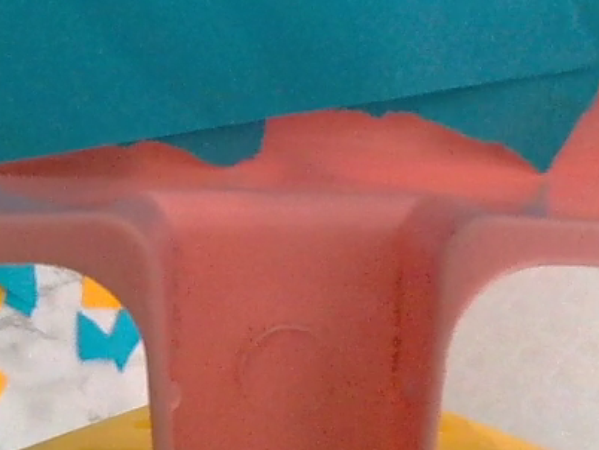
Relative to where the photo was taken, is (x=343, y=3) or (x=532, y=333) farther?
(x=532, y=333)

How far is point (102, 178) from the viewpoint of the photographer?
0.066 meters

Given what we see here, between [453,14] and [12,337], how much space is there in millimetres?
468

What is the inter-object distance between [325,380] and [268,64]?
0.036m

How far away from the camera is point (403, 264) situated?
0.055 m

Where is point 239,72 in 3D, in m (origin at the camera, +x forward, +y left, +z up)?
(0.068, 0.007, 0.018)

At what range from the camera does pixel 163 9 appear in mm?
66

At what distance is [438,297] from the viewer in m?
0.053

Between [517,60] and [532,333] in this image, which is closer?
[517,60]

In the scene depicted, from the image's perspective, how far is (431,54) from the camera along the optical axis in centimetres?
6.7

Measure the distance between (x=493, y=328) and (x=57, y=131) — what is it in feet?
2.663

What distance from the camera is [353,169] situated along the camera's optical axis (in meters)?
0.067

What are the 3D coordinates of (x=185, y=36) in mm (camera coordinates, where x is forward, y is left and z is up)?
(67, 13, 22)

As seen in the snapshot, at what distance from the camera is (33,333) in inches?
18.50

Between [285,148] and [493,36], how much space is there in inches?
1.06

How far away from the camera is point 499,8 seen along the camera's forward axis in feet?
0.218

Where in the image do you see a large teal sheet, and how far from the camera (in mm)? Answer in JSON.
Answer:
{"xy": [258, 6], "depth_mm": 66}

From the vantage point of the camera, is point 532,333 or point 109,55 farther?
point 532,333

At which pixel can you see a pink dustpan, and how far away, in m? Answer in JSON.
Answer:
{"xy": [288, 379], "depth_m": 0.056}
